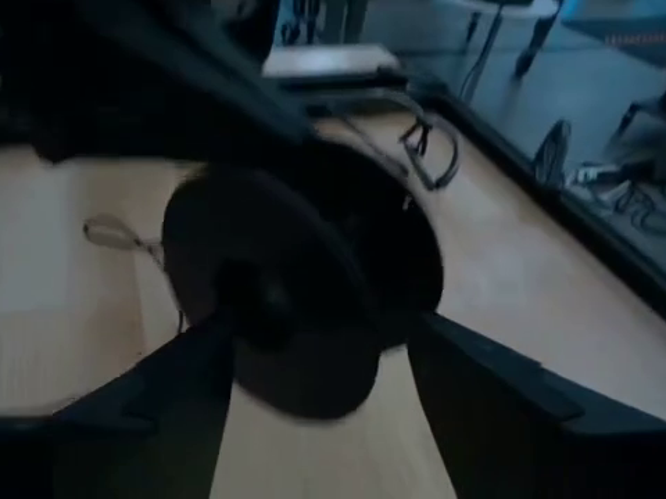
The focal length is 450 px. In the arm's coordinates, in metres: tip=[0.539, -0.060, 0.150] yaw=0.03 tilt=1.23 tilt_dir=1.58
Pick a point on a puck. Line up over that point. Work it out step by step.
Puck: pixel (275, 298)
Where the gripper would land: (315, 355)
Offset right in the image ≈ -0.011 m
Offset up in the image ≈ 0.013 m
Image right, in the arm's axes = (cos(yaw), sin(yaw)) = (cos(0.03), sin(0.03)) = (1.000, 0.030)
Image up, in the arm's axes = (-sin(yaw), cos(yaw)) = (-0.030, 1.000)
Move = offset right × image right + offset up × image up = -0.011 × (1.000, 0.030) + 0.013 × (-0.030, 1.000) = (-0.011, 0.013) m
New position = tip + move = (0.539, -0.060) + (-0.011, 0.013) = (0.528, -0.047) m
Length of the move = √((-0.011)² + 0.013²) = 0.017 m
Already lined up (within 0.02 m)? 0.017 < 0.02, so yes
